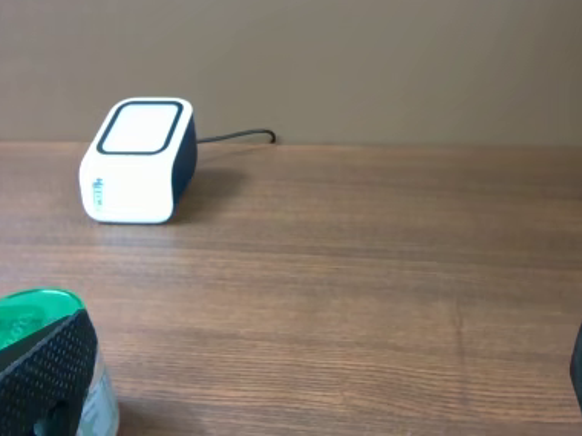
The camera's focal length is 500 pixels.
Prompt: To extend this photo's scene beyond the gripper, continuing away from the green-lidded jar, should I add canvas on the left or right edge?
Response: right

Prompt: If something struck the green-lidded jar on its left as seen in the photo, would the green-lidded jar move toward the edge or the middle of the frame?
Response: the middle

